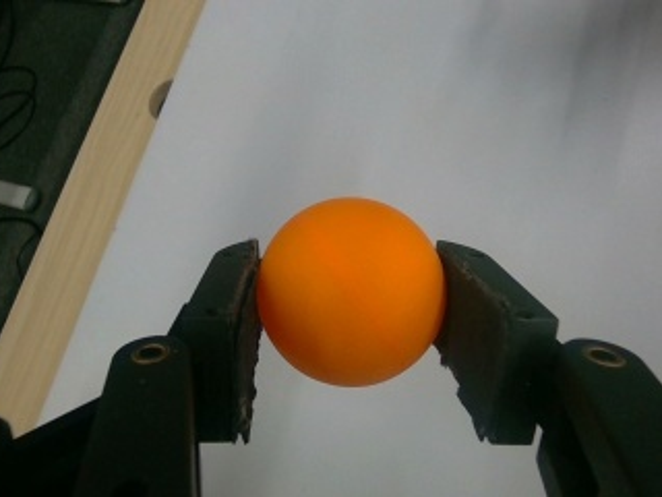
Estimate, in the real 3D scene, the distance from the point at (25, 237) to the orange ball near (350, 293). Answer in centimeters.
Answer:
147.6 centimeters
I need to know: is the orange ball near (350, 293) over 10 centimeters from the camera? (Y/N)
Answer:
N
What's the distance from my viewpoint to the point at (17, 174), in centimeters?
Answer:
131.9 centimeters
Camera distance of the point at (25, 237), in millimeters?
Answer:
1253 millimeters
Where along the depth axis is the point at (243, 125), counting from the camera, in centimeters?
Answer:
41.3 centimeters
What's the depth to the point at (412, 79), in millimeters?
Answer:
392 millimeters
